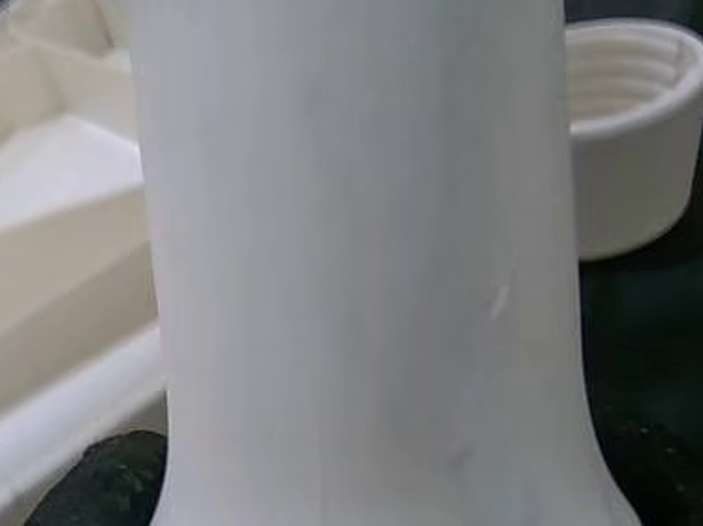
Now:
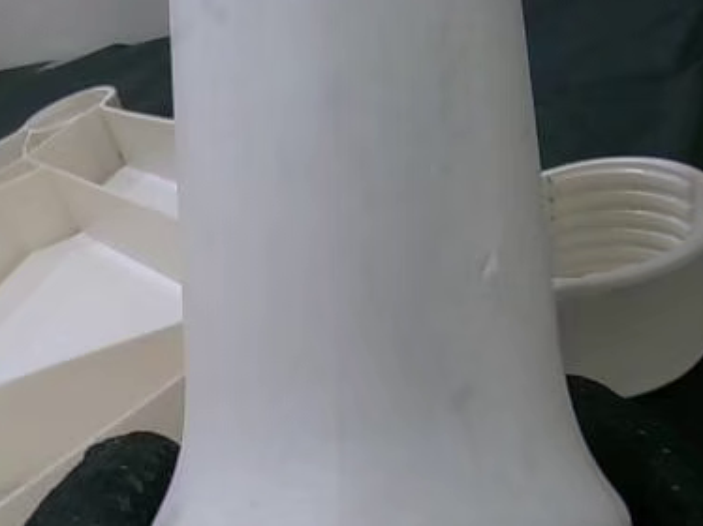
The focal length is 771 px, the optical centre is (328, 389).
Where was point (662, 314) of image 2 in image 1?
[640, 170]
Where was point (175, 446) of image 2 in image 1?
on the gripper
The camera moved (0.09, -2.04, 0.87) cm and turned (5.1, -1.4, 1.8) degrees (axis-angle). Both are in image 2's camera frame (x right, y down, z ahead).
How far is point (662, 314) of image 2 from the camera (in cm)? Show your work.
Same point in image 1: (640, 170)
Lens distortion: small
With the camera's turn undone = (640, 170) rotated by (-5.1, 1.4, -1.8) degrees = (649, 231)
Disparity in y = 231 − 314 = -83 px
Pixels from centre = 231 − 389 = -158 px
Depth = (focal length × move down − pixels from centre × move ahead) ÷ disparity = (771 × (-2.04) − (-158) × 0.87) ÷ (-83) = (-1572.84 − (-137.46)) ÷ (-83) = -1435.38 ÷ (-83) = 17.3 cm
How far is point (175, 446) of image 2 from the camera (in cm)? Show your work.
Same point in image 1: it moves with the camera, so can't triangulate
Depth by eye ≈ 8.6 cm
